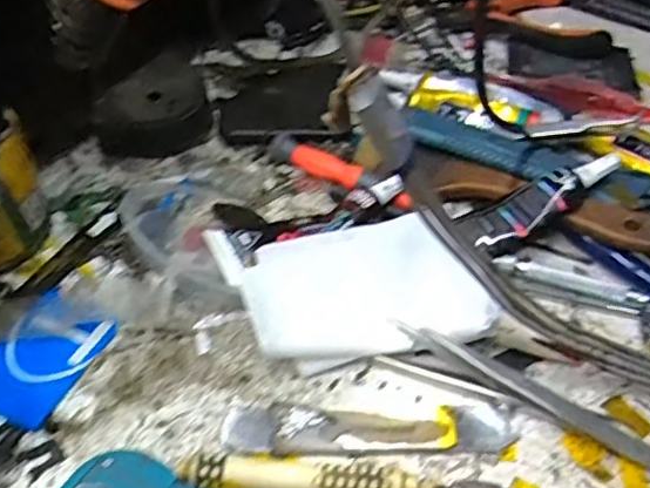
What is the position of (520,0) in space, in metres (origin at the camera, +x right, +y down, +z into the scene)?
(0.139, -0.172, 0.483)

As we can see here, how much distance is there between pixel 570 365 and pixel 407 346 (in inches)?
2.86

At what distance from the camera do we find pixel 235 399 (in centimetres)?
27.5

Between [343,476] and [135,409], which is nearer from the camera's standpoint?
[343,476]

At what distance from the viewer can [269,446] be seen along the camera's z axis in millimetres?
256

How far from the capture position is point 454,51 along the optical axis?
454 millimetres

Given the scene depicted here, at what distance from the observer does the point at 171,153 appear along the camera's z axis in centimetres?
37.9

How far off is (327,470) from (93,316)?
0.128 meters

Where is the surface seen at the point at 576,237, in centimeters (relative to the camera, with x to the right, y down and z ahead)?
(12.6, -0.3, 32.9)

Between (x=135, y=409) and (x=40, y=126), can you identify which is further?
(x=40, y=126)

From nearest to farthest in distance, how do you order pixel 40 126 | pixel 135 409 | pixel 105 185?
pixel 135 409 < pixel 105 185 < pixel 40 126

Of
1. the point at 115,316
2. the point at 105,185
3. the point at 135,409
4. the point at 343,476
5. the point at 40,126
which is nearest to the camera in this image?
the point at 343,476

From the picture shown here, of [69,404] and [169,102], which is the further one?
[169,102]

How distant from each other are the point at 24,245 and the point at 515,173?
0.238 meters

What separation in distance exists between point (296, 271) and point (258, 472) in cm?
8.6

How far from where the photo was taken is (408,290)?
28.5 centimetres

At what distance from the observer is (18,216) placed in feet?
1.011

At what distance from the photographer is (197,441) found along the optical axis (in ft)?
0.858

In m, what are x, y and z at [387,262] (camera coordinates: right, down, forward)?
(0.027, 0.008, 0.286)

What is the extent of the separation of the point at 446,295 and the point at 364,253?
39 millimetres

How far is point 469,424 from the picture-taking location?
262 millimetres

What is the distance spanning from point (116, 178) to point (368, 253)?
6.01 inches

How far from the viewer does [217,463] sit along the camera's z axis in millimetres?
242
